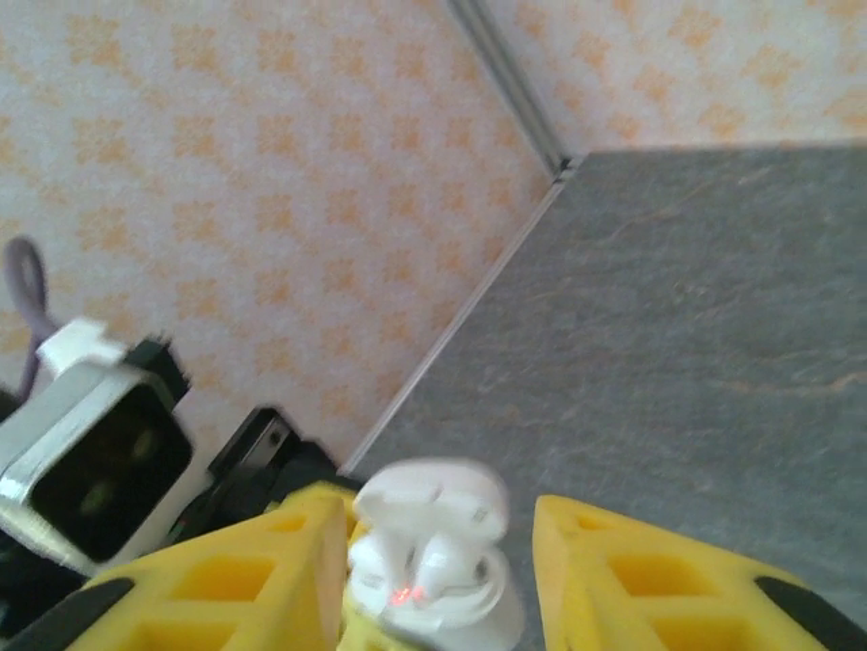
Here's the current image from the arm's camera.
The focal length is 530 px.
Query: Determine whether the case at [438, 563] is within 10 cm of the end-effector fingertips. (Y/N)
Result: Y
